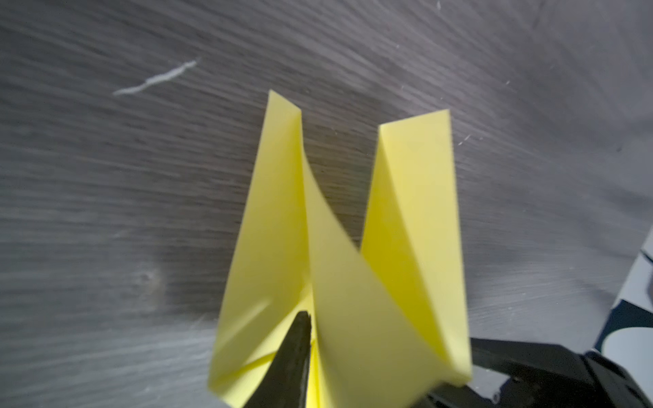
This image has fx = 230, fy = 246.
Q: Tell me the distance from the camera to the spot at [132, 122]. Use a full sentence.
A: The distance from the camera to the spot at [132, 122] is 6.7 cm.
Q: Estimate the distance between the camera and the spot at [455, 26]. Use a full sentence.
A: The camera depth at the spot at [455, 26] is 10.6 cm.
Q: between the spot at [414, 105] and the spot at [103, 128] which is further from camera
Use a full sentence.
A: Seen from the camera, of the spot at [414, 105] and the spot at [103, 128] the further one is the spot at [414, 105].
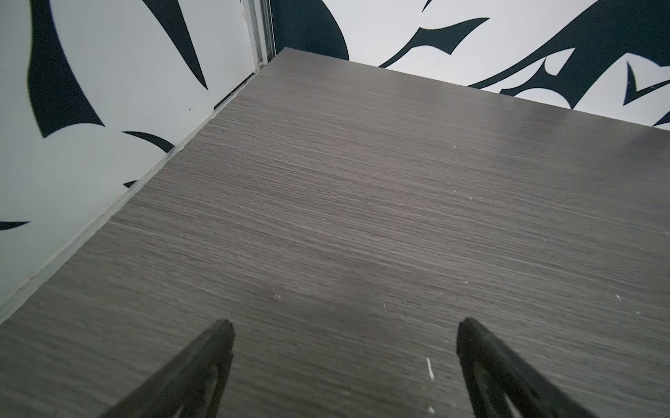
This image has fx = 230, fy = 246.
Q: Tell me the distance from the camera to the spot at [125, 384]. Use a full sentence.
A: The distance from the camera to the spot at [125, 384] is 12.5 cm.
Q: Estimate the distance between the camera and the spot at [592, 307]. Use a full sentence.
A: The camera depth at the spot at [592, 307] is 17.1 cm.
Q: between the spot at [605, 86] and the spot at [303, 279] which is further from camera
Use a full sentence.
A: Seen from the camera, of the spot at [605, 86] and the spot at [303, 279] the further one is the spot at [605, 86].
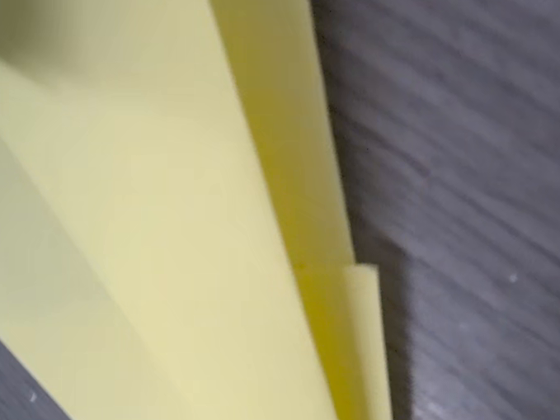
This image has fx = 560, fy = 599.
Q: Tell me the distance from the camera to the spot at [197, 417]. Use a full sentence.
A: The distance from the camera to the spot at [197, 417] is 9.7 cm.
Q: Estimate the distance between the camera and the spot at [180, 290]. Use a full sentence.
A: The camera depth at the spot at [180, 290] is 9.5 cm.
